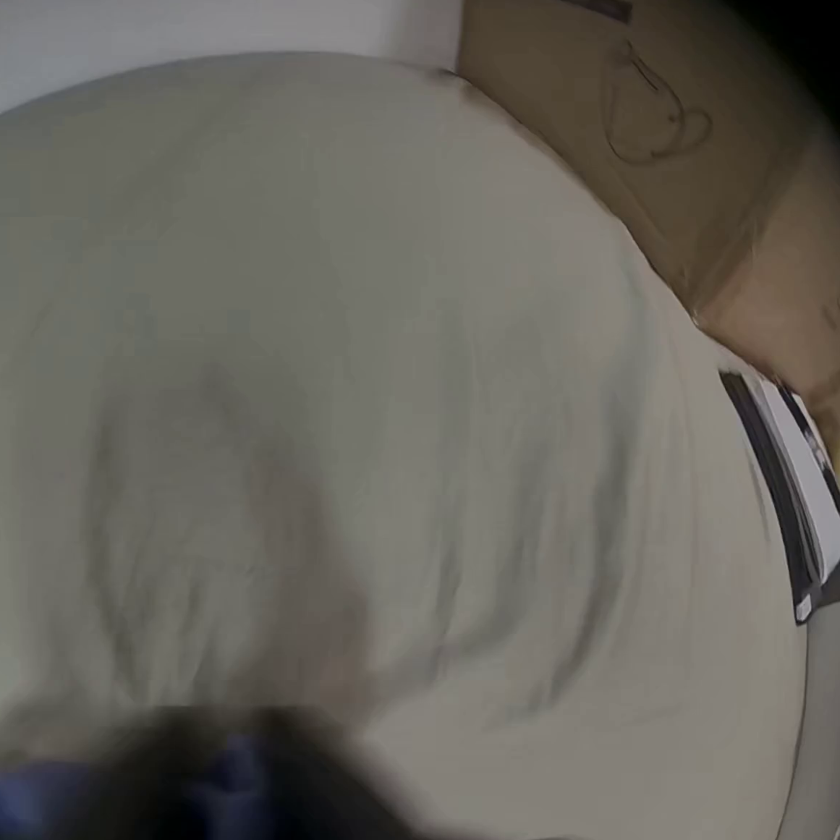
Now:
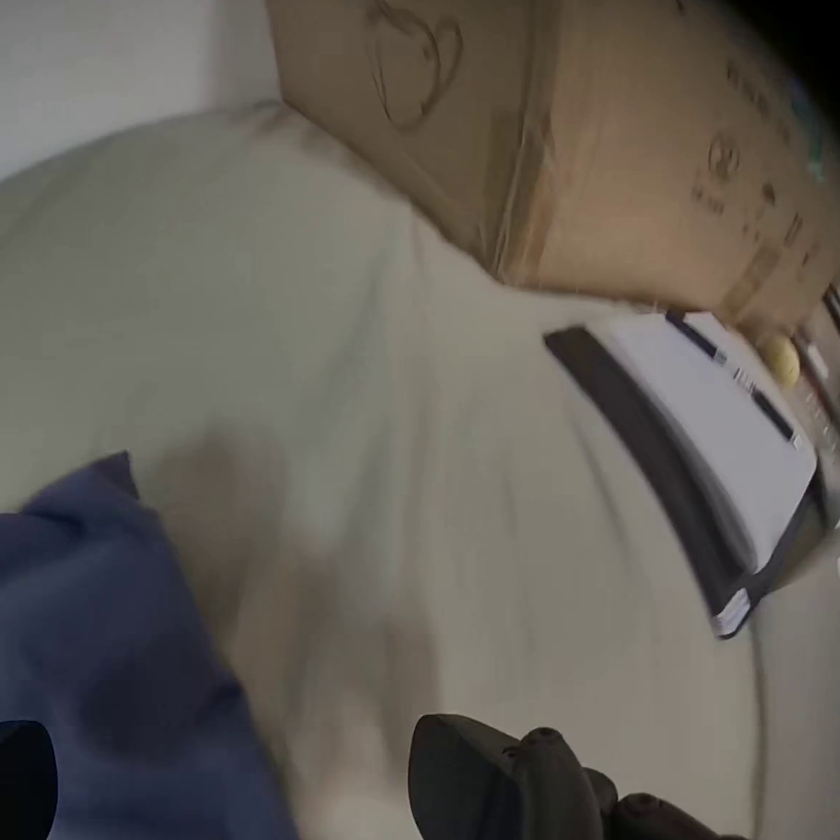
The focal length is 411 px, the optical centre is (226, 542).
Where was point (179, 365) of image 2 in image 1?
[533, 283]
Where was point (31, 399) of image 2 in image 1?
[392, 249]
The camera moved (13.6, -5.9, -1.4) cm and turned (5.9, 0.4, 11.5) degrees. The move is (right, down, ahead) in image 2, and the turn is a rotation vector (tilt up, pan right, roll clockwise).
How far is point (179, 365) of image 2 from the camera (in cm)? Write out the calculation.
Same point in image 1: (533, 283)
Lens distortion: too large to triangulate
Estimated depth: about 16.0 cm
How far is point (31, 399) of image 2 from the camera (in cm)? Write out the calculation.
Same point in image 1: (392, 249)
Lens distortion: too large to triangulate
Estimated depth: about 16.9 cm
